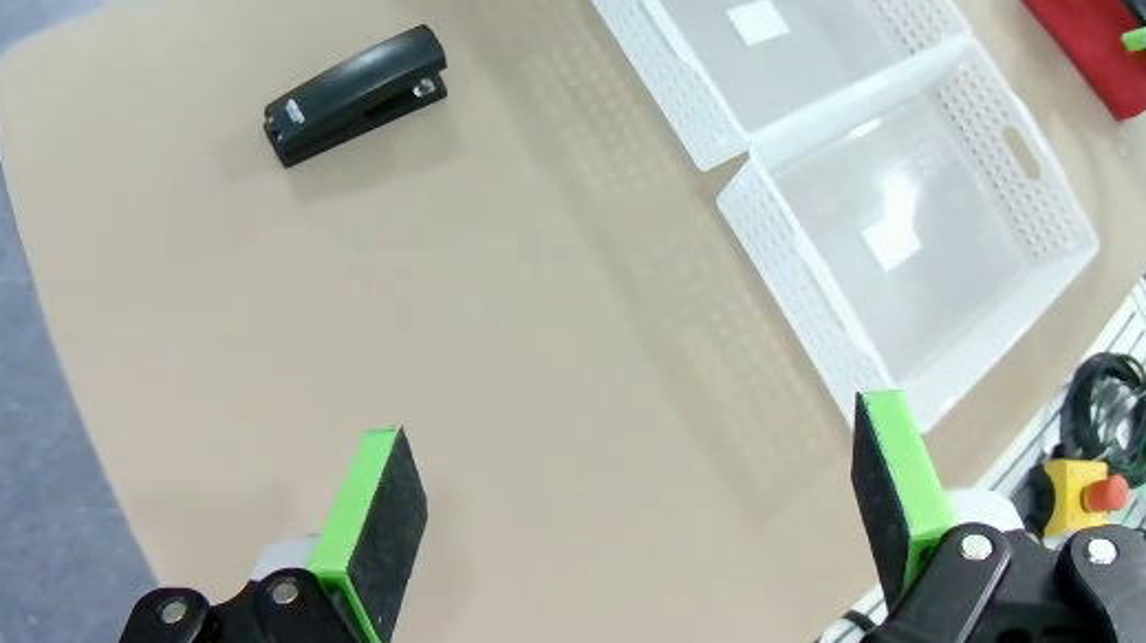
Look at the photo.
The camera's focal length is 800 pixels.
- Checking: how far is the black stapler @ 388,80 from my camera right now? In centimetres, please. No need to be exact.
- about 47 cm
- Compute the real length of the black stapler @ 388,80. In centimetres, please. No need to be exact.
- about 12 cm
